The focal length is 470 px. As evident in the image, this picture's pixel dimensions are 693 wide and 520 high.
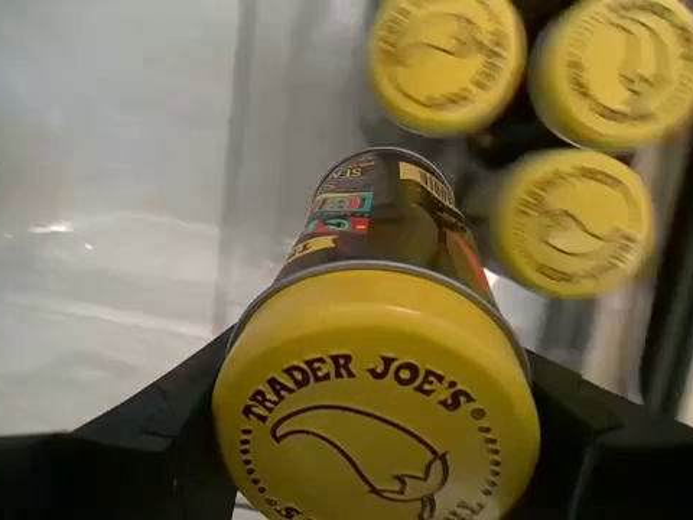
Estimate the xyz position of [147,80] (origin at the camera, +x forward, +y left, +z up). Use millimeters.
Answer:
(265, 115, 104)

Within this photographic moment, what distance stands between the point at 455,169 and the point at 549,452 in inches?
8.35

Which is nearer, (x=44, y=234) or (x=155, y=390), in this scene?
(x=155, y=390)

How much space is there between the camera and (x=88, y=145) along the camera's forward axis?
0.879 feet

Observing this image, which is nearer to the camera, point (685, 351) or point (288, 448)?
point (288, 448)

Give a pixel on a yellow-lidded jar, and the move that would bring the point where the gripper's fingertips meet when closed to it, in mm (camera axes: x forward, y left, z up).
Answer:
(377,360), offset (-46, -2, 5)

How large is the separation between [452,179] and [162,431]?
0.23 meters

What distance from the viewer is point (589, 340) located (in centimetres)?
27.2

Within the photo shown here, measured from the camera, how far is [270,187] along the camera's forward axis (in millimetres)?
269

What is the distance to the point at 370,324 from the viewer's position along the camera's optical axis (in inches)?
2.46

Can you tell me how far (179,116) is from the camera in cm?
26.6

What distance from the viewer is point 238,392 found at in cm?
6.8

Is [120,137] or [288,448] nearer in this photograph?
[288,448]

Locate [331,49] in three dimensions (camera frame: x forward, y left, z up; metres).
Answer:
(0.261, 0.009, 0.117)

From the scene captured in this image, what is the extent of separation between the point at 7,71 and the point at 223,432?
300mm

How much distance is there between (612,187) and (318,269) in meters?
0.13

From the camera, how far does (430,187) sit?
120 millimetres

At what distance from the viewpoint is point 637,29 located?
0.501ft
